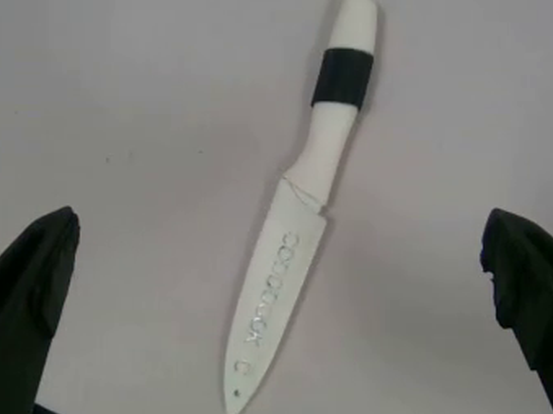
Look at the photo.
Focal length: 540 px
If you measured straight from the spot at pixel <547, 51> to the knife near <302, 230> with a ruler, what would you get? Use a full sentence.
distance from the spot at pixel <547, 51> to the knife near <302, 230> is roughly 0.130 meters
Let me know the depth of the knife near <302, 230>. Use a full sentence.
From the lens, the knife near <302, 230> is about 0.243 meters away.
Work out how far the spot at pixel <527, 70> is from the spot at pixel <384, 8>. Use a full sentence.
The actual distance between the spot at pixel <527, 70> and the spot at pixel <384, 8> is close to 0.068 meters.
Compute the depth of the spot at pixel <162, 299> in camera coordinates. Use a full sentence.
The range from the camera to the spot at pixel <162, 299> is 0.253 meters.
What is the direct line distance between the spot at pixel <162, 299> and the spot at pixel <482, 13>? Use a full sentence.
The 3D distance between the spot at pixel <162, 299> and the spot at pixel <482, 13> comes to 0.193 meters.
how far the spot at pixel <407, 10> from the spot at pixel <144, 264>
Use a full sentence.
The distance separating the spot at pixel <407, 10> and the spot at pixel <144, 264> is roughly 0.167 meters.
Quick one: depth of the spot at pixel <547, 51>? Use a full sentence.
As far as I can tell, the spot at pixel <547, 51> is 0.240 meters from the camera.
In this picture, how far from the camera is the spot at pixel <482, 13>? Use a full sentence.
Seen from the camera, the spot at pixel <482, 13> lies at a depth of 0.243 meters.
